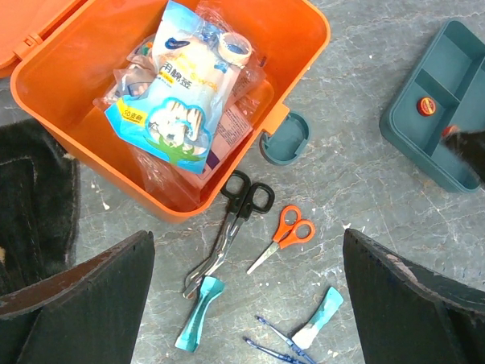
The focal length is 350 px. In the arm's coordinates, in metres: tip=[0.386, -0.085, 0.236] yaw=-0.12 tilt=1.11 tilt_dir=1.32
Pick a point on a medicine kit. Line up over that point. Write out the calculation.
Medicine kit: pixel (307, 32)
Where the gripper would land: (193, 256)
Offset right in the image ≈ 0.086 m
Offset up in the image ≈ 0.197 m
Image right, in the arm's axes = (cos(yaw), sin(yaw)) = (cos(-0.12), sin(-0.12)) = (0.993, -0.120)
Image up, in the arm's axes = (-sin(yaw), cos(yaw)) = (0.120, 0.993)
Move = offset right · image right + offset up · image up = 0.086 · (0.993, -0.120) + 0.197 · (0.120, 0.993) = (0.109, 0.185) m
New position = tip + move = (0.386, -0.085) + (0.109, 0.185) = (0.495, 0.100) m
Length of the move = √(0.109² + 0.185²) = 0.215 m
Lined up already (within 0.02 m)? 0.215 ≥ 0.02, so no
